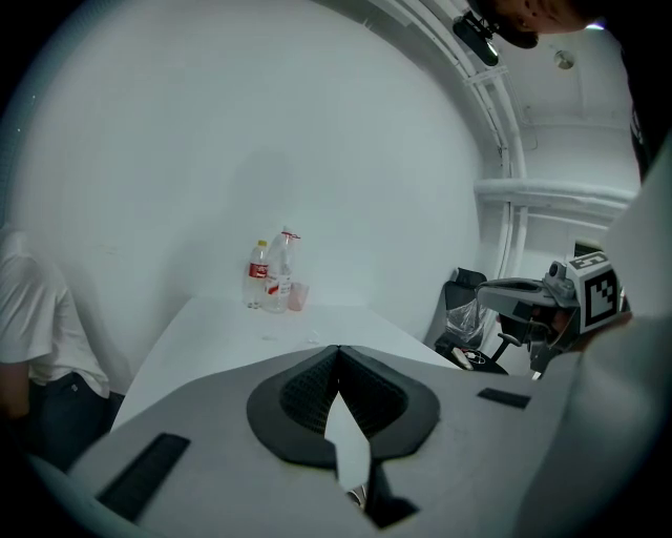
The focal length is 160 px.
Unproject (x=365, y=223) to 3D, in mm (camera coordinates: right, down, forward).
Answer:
(137, -211, 722)

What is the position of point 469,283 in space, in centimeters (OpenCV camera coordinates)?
(128.7, 14.5, 126.8)

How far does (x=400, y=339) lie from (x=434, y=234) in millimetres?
840

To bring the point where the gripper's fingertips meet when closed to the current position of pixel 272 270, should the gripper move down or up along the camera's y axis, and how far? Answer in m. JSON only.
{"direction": "up", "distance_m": 0.045}

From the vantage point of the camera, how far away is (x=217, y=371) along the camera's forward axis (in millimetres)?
235

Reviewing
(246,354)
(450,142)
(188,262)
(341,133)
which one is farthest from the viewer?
(450,142)

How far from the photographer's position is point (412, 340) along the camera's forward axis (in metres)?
0.542

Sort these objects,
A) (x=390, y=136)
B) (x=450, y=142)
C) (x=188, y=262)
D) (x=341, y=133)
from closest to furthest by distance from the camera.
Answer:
1. (x=188, y=262)
2. (x=341, y=133)
3. (x=390, y=136)
4. (x=450, y=142)

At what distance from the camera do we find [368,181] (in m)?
0.677

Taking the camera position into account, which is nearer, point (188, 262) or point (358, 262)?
point (188, 262)

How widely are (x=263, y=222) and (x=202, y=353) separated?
1.427 ft

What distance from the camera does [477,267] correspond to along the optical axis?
5.629 feet

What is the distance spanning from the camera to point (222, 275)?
0.490m

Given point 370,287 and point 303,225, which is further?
point 370,287

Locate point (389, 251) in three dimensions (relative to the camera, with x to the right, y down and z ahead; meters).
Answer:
(0.285, -0.090, 0.836)

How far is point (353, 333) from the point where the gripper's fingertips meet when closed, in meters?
0.455

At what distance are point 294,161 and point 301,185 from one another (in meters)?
0.096

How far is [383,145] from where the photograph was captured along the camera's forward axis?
67.2 cm

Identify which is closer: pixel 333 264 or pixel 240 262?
pixel 240 262

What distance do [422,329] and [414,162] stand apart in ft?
4.305

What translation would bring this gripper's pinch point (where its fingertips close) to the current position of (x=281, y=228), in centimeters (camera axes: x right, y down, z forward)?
(-20.8, -19.8, 44.4)

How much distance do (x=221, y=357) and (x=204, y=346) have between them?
0.189ft

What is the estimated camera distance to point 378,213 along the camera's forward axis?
0.747 metres

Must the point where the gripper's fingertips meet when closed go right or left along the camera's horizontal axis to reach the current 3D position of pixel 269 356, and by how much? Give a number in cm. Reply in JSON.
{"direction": "left", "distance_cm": 16.5}

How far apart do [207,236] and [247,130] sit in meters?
0.396

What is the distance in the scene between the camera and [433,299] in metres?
1.232

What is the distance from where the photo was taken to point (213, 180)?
1.331ft
